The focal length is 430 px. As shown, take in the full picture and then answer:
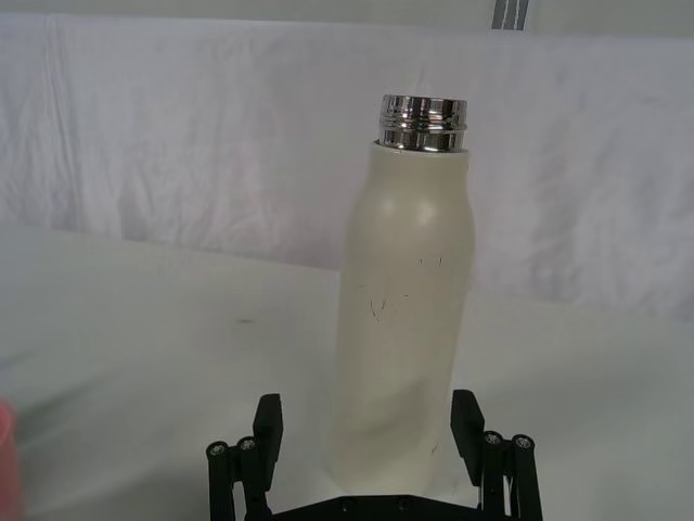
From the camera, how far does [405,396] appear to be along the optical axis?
8.77 inches

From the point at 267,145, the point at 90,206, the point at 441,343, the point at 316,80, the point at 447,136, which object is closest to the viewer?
the point at 447,136

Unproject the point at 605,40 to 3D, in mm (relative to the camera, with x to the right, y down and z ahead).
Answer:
(290, -258, 481)

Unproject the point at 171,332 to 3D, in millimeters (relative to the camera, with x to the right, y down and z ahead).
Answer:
(-180, 66, 430)

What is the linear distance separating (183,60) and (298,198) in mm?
245

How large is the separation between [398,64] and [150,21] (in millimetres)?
347

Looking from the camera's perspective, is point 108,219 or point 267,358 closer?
point 267,358

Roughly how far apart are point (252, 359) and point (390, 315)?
0.743ft

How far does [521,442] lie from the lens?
0.14 meters

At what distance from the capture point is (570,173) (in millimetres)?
532

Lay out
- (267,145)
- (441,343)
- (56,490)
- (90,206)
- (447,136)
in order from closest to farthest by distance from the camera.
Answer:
(447,136), (441,343), (56,490), (267,145), (90,206)

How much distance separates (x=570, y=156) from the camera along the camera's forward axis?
0.53 meters

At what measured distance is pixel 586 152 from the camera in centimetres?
52.1

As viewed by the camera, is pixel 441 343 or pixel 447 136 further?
pixel 441 343

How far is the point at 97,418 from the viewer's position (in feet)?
1.03

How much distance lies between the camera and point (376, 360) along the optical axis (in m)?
0.22

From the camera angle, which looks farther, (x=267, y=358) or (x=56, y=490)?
(x=267, y=358)

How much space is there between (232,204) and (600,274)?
52.8 centimetres

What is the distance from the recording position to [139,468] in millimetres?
275

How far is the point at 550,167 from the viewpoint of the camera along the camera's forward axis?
0.54m

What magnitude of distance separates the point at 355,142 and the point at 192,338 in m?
0.33

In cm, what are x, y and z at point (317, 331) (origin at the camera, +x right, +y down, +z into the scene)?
(-3.5, 6.7, 44.9)
